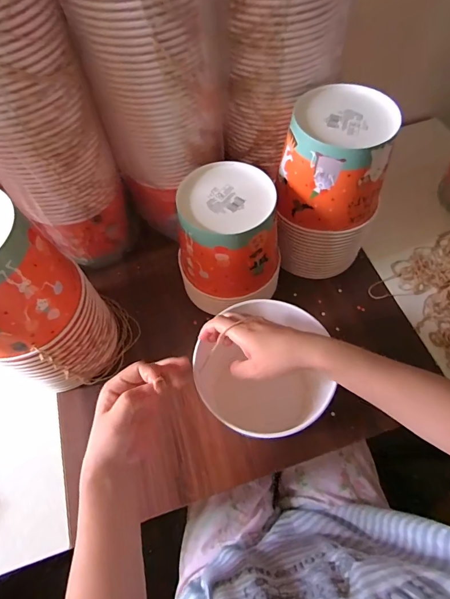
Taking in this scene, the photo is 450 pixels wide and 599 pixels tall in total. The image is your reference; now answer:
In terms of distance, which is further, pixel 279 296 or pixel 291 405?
pixel 279 296

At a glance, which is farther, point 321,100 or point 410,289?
point 410,289

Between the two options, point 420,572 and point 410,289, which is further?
point 410,289

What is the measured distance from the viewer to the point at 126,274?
25.37 inches

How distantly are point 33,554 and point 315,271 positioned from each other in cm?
56.7

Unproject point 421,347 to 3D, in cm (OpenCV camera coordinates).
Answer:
(31.3, 7.7, 56.0)

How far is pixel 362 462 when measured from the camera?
0.570 m

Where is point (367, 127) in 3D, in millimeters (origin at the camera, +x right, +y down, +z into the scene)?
(178, -215, 439)

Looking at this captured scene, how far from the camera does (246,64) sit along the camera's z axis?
0.444 meters

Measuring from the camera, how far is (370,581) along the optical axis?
297 millimetres

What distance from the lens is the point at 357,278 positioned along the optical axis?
61.7 centimetres

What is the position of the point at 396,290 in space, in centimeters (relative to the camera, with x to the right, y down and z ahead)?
(29.9, -1.6, 61.3)

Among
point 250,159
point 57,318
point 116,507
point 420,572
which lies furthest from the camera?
point 250,159

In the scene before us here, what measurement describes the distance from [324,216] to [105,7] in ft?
1.132

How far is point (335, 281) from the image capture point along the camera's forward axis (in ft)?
2.019

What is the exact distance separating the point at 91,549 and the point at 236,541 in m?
0.257

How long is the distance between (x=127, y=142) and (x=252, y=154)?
0.192 metres

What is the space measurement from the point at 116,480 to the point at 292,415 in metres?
0.262

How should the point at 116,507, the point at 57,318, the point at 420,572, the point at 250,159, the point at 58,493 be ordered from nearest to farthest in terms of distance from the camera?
the point at 420,572 < the point at 116,507 < the point at 57,318 < the point at 58,493 < the point at 250,159

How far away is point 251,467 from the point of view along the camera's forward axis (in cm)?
47.8

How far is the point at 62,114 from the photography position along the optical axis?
0.411 metres

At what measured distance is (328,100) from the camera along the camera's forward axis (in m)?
0.456

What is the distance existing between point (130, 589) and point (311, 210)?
49.5 centimetres
